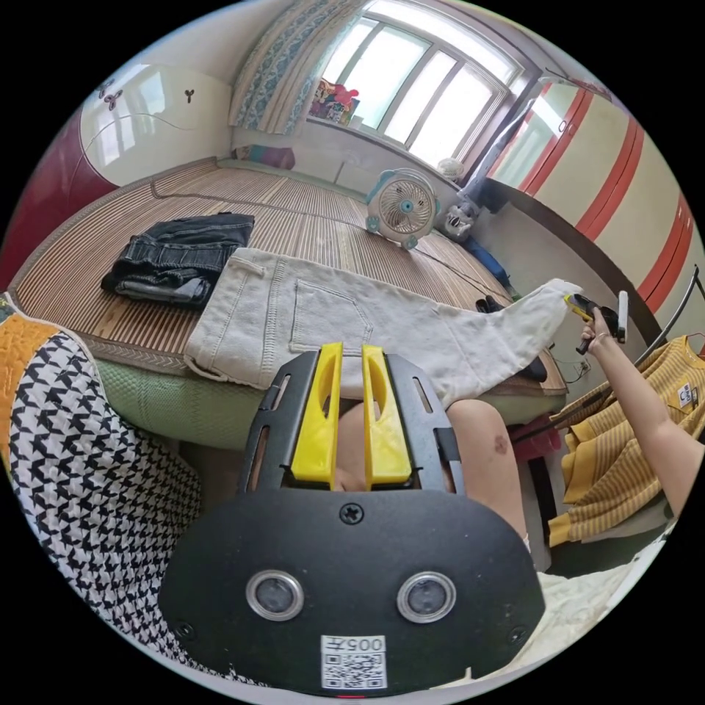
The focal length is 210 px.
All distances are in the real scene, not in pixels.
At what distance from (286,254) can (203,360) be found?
366 mm

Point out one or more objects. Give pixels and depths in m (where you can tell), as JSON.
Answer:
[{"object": "slatted bamboo mat", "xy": [89, 250]}, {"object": "white pants", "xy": [344, 316], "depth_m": 0.402}, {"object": "small fan", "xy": [404, 207], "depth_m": 0.746}]

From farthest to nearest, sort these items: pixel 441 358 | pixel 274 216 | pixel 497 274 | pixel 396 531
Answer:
1. pixel 497 274
2. pixel 274 216
3. pixel 441 358
4. pixel 396 531

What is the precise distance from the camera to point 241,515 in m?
0.043

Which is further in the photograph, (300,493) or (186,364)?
(186,364)

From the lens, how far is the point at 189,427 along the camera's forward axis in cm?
23.8

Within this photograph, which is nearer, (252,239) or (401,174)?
(252,239)

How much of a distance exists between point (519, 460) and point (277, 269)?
1757mm

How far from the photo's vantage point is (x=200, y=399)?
0.243 metres

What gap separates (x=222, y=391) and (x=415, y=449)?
29.0cm

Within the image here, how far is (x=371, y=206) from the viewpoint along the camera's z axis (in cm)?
74.9

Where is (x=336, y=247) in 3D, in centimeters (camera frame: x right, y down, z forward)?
(-6.4, -34.6, 59.4)

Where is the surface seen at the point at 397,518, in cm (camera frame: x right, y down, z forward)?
(1.1, 4.4, 4.5)

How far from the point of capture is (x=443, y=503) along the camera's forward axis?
48mm

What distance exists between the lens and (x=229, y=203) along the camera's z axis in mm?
573

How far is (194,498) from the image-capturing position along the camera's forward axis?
39.8cm

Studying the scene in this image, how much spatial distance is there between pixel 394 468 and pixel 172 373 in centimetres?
32.4

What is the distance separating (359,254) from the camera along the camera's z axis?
24.66 inches
